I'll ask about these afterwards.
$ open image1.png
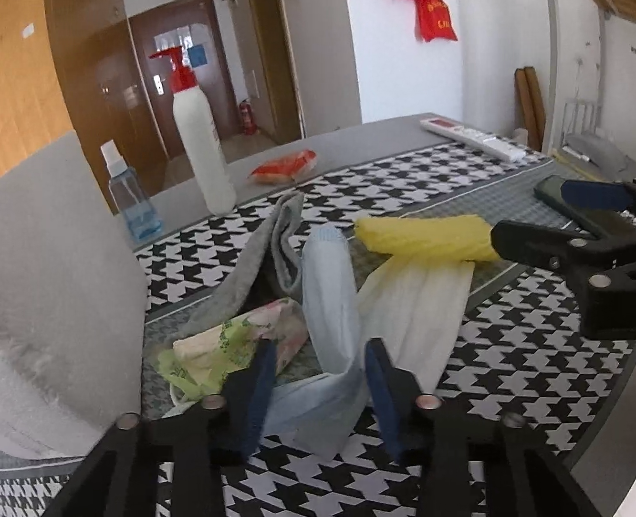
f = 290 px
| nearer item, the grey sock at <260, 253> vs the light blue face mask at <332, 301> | The light blue face mask |
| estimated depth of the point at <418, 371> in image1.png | 5.4 in |
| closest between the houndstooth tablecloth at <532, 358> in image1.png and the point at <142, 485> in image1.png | The point at <142, 485> in image1.png |
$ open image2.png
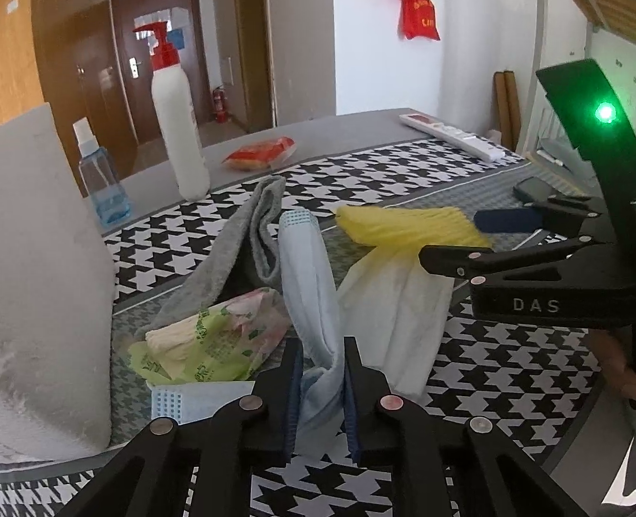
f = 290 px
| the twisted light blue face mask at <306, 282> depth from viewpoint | 4.8 in |
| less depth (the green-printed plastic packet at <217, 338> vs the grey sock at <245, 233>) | The green-printed plastic packet |
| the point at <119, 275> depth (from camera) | 8.5 in |
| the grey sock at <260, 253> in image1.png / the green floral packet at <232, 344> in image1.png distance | 2.4 in |
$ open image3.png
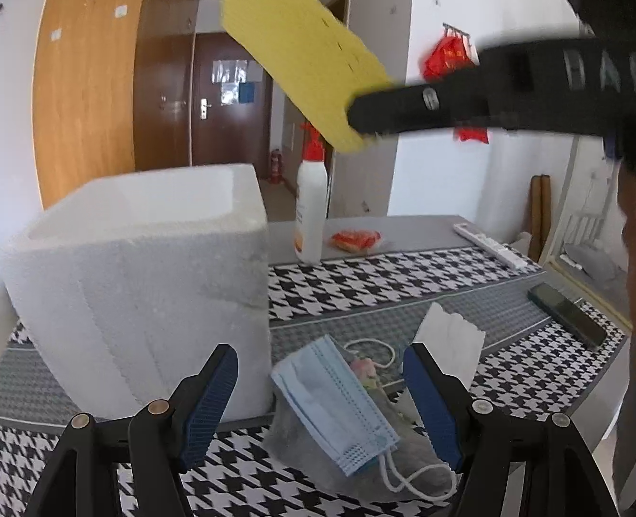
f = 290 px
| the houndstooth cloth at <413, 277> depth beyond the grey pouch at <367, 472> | 10.9 in |
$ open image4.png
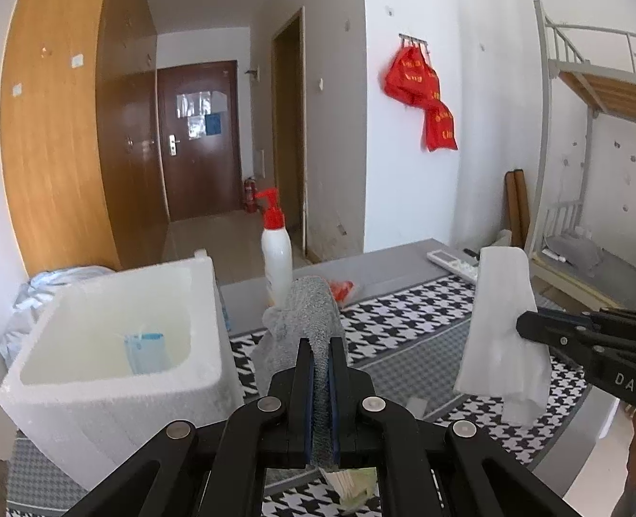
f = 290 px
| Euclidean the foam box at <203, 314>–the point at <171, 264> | 4.3 in |
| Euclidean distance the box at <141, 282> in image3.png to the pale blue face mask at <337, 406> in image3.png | 5.1 in |
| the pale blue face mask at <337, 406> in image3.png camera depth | 6.3 in |
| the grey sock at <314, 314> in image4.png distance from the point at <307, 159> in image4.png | 82.4 in |
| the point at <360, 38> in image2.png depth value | 41.8 in |
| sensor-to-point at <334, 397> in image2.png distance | 3.6 in |
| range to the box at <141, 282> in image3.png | 5.1 in |
